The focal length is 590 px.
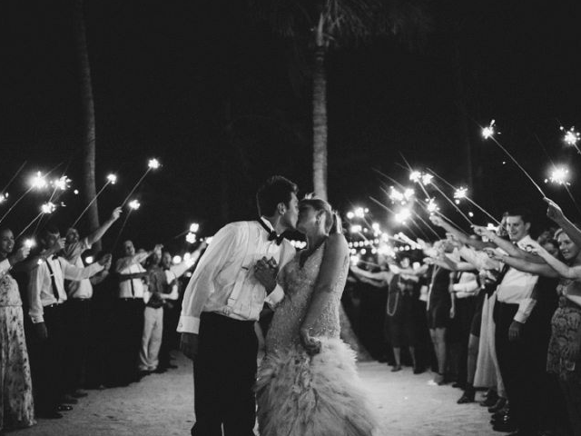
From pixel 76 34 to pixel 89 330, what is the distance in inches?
271

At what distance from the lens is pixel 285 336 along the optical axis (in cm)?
450

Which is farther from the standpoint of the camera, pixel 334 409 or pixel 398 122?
pixel 398 122

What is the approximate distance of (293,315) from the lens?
14.8 feet

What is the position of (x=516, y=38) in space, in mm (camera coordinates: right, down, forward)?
(5471, -4331, 14270)

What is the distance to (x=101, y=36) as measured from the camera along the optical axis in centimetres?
1699

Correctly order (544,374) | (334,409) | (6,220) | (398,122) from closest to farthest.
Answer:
(334,409)
(544,374)
(6,220)
(398,122)

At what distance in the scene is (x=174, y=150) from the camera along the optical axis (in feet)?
79.3

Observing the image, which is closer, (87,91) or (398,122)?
(87,91)

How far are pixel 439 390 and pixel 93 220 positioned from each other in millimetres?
7665

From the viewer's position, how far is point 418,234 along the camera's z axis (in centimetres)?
2569

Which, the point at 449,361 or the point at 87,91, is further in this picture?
the point at 87,91

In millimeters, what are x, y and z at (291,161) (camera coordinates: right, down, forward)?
(56, -2315, 24135)

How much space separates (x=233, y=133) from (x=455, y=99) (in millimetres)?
8493

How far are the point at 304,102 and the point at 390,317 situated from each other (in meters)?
12.5

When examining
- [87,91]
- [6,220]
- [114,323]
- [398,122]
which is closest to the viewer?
[114,323]

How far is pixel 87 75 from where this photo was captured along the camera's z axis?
13218mm

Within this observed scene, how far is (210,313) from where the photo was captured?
4.23 metres

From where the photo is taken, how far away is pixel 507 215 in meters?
7.32

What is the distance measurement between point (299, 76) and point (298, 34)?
1.04m

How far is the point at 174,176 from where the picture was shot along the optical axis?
25074 mm

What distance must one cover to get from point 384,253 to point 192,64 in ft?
39.9

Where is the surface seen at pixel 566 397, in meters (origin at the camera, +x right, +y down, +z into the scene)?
(2.76, 1.80, 5.93)
